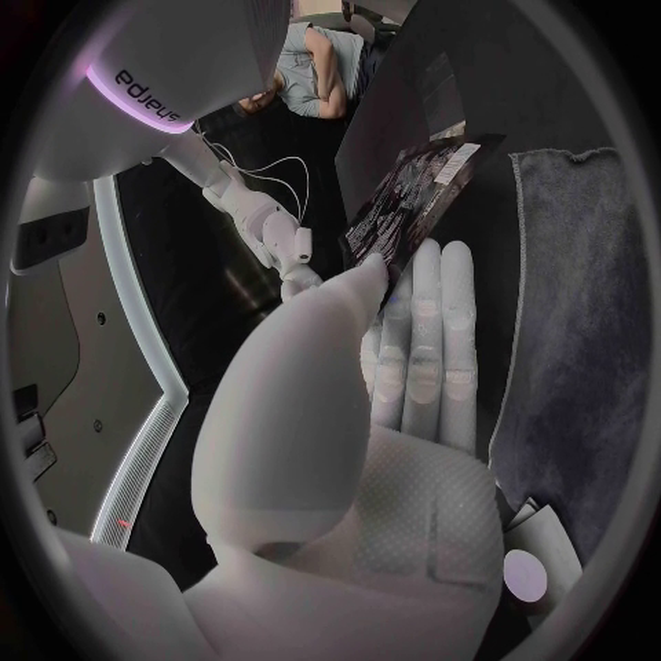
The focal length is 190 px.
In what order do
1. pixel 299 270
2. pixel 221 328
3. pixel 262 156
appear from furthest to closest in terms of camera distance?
1. pixel 221 328
2. pixel 262 156
3. pixel 299 270

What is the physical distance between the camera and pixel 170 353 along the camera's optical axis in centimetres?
136.3

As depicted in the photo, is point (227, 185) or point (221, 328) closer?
point (227, 185)

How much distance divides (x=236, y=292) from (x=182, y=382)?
0.94 metres

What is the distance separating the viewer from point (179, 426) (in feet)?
4.14

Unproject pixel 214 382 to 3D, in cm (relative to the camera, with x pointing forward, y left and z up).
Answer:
(155.6, 112.3, -40.7)

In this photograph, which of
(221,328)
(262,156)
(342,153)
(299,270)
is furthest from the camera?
(221,328)

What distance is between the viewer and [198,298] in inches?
51.88

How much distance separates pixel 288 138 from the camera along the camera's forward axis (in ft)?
3.35

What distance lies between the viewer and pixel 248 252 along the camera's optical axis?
1.30 m

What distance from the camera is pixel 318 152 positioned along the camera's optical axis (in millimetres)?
1077

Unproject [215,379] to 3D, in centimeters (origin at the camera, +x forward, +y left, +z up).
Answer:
(155.0, 110.1, -38.2)

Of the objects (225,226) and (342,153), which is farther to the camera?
(225,226)

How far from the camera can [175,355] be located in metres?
1.42

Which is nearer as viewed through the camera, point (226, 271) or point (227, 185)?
point (227, 185)

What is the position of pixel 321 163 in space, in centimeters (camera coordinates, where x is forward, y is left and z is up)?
(110.1, 7.1, 91.2)

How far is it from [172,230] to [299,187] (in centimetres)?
106.9

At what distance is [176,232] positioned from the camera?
44.30 inches

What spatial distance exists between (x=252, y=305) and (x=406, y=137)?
4.638ft

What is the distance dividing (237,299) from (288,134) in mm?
1061

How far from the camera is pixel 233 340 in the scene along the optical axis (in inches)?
57.94

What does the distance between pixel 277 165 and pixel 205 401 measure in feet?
5.45

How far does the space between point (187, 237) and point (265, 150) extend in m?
0.80
